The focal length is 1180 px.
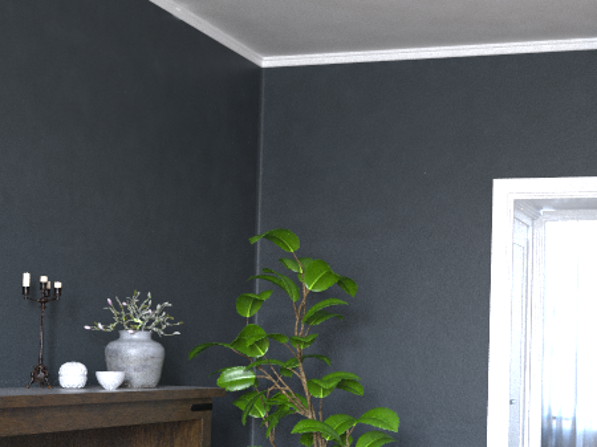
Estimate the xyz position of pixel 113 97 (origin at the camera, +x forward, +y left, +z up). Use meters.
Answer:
(5.30, 0.81, 0.55)

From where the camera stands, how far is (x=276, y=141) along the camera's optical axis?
22.0 ft

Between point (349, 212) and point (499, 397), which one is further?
point (349, 212)

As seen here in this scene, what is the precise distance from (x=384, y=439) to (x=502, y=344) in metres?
1.10

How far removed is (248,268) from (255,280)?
0.11 meters

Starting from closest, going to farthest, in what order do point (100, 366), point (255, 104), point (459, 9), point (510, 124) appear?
point (100, 366) < point (459, 9) < point (510, 124) < point (255, 104)

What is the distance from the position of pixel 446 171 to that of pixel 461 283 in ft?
1.99

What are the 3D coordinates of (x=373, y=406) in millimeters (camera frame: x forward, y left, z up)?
(6312, -405, -991)

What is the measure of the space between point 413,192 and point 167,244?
4.69 feet

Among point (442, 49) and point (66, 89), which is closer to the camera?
point (66, 89)

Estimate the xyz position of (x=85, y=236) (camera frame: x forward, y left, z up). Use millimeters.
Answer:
(5058, 895, -60)

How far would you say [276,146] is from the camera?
670 centimetres

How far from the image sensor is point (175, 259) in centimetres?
579

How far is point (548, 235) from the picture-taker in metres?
10.6

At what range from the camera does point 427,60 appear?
253 inches

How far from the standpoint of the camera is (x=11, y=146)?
15.1 ft

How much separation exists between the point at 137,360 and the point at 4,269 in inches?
25.3

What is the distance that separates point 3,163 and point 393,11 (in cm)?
215

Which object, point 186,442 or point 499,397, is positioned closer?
point 186,442

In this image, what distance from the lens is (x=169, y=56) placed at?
5.78 m

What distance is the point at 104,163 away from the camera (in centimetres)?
521

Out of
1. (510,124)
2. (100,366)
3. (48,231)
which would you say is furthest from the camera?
(510,124)

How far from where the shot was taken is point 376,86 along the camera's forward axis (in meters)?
6.52
